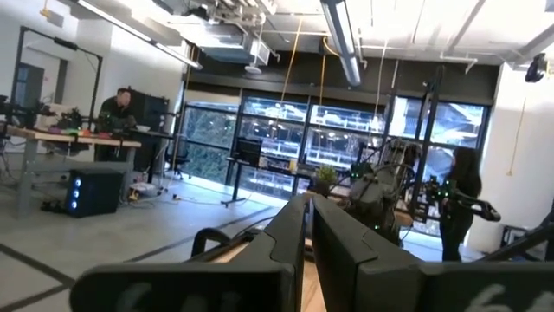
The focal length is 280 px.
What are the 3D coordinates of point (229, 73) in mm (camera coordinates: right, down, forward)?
(-965, -1652, 5402)

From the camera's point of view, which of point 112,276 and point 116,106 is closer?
point 112,276

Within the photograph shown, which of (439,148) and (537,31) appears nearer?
(537,31)

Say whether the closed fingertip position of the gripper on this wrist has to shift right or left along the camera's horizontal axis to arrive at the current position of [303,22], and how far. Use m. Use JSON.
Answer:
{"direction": "right", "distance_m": 0.351}

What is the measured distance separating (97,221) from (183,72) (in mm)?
3310

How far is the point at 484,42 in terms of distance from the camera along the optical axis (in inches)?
152.26

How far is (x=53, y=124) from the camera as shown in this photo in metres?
3.007

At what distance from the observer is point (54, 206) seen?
3.020 metres

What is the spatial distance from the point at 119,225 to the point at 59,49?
7.914 feet

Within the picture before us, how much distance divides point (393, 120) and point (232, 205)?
117.14 inches

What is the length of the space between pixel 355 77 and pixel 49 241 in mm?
4435

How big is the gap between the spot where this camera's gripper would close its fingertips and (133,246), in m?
2.881

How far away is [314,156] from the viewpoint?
4.898m

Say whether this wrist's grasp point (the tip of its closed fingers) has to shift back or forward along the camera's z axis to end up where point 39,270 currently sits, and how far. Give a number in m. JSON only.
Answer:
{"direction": "forward", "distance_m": 1.807}

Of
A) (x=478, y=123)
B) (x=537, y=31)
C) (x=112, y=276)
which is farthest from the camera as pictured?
(x=478, y=123)

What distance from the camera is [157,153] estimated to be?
4470 millimetres

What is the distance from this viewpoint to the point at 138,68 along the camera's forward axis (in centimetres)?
446.0

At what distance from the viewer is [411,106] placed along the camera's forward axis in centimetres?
454.7

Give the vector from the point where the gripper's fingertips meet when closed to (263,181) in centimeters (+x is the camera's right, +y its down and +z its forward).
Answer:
(-29.8, 38.1, 487.0)

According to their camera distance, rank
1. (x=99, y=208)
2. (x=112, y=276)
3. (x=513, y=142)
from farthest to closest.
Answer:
1. (x=513, y=142)
2. (x=99, y=208)
3. (x=112, y=276)

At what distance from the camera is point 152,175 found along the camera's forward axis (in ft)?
15.075

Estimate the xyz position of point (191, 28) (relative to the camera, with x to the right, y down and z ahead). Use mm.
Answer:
(-1470, -2180, 4649)

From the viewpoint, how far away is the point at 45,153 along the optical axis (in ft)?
10.346

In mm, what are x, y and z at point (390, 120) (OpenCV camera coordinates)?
(1834, -642, 4619)

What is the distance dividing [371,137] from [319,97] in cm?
113.5

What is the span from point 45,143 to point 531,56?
6261 mm
